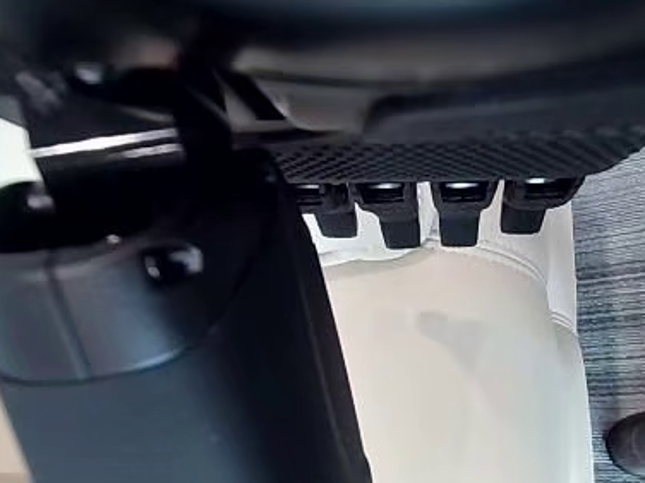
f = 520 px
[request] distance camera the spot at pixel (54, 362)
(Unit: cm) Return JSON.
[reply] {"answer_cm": 4.4}
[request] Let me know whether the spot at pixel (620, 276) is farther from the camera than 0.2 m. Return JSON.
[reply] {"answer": true}
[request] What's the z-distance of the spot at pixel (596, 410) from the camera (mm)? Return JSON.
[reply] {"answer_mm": 518}
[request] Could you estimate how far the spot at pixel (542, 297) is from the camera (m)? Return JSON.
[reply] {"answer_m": 0.326}
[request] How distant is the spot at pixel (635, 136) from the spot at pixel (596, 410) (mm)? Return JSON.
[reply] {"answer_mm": 562}
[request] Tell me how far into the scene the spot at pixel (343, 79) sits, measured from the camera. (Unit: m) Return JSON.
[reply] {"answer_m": 0.053}
